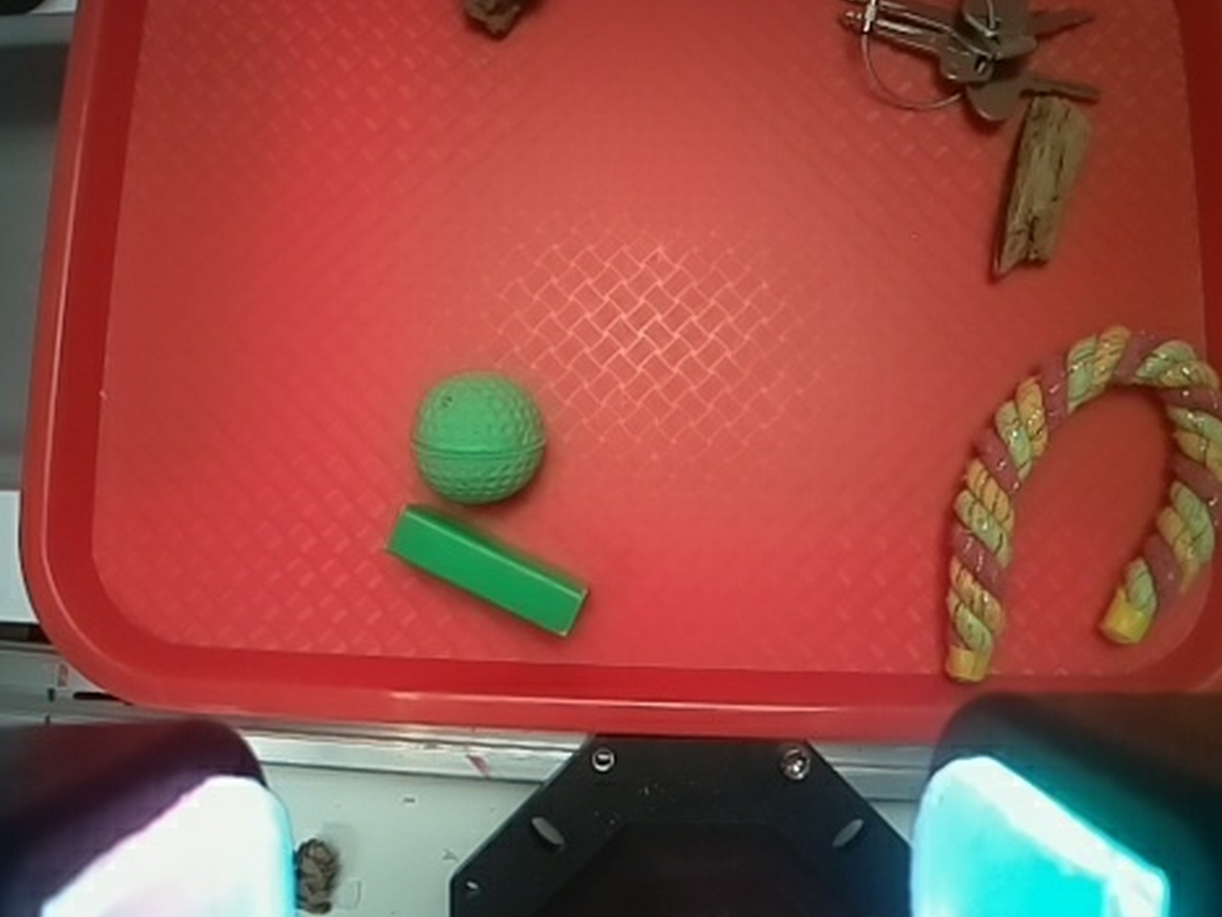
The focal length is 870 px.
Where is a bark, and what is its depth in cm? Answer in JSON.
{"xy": [1043, 186], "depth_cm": 28.6}
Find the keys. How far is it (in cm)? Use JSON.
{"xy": [967, 35], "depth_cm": 29.7}
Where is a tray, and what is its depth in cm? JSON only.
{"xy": [646, 246], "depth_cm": 30.0}
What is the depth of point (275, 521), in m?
0.295
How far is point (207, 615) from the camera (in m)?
0.293
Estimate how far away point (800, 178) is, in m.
0.300
